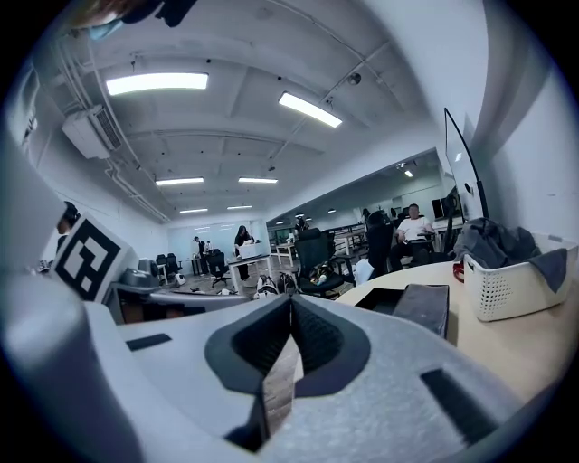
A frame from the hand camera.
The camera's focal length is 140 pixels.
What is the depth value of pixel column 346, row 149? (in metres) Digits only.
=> 3.08
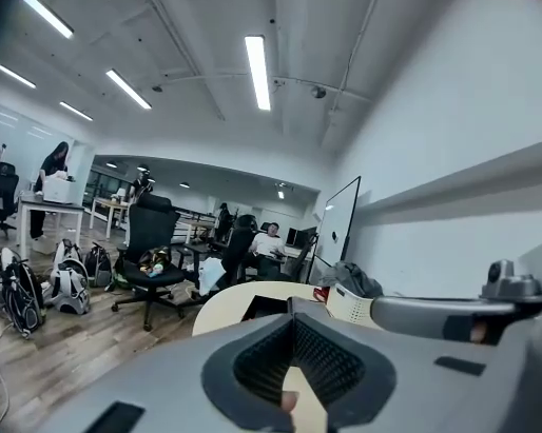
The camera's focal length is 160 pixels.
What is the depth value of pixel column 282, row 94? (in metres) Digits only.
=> 2.27
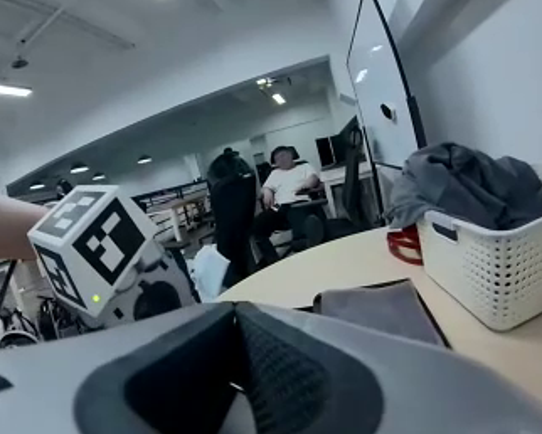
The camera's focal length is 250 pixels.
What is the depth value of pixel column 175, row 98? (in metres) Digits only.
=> 3.00
